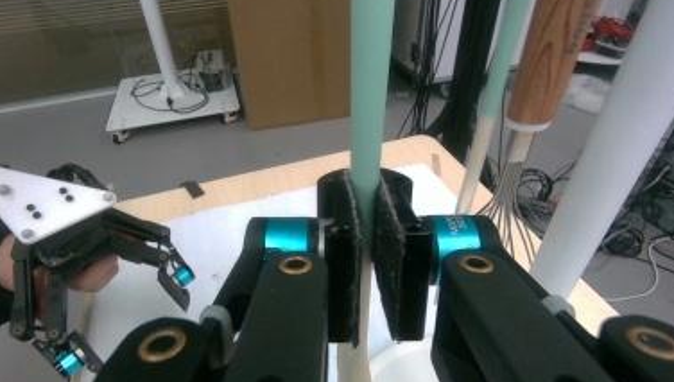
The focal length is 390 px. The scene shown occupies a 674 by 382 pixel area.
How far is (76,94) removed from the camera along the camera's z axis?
7.586ft

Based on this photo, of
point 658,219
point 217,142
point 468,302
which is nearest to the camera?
point 468,302

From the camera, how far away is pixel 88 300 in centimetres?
45.9

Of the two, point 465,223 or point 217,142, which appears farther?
point 217,142

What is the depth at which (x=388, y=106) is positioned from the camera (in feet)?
7.130

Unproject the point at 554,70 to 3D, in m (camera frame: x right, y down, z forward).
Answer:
(0.085, -0.047, 0.154)

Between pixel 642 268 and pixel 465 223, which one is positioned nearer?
pixel 465 223

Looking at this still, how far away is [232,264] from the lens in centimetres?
49.7

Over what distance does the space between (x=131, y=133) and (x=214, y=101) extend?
456 millimetres

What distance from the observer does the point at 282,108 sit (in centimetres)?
195.7

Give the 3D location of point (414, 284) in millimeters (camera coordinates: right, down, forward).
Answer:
(16, 19, 81)

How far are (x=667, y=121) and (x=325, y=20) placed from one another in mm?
1797

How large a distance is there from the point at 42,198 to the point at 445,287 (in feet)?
0.957

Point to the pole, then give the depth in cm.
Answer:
(630, 153), 13.1 cm

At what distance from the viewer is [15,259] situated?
10.88 inches

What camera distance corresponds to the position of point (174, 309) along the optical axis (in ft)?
1.468

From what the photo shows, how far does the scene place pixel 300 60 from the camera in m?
1.830

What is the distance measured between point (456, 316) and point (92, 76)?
2.770 meters
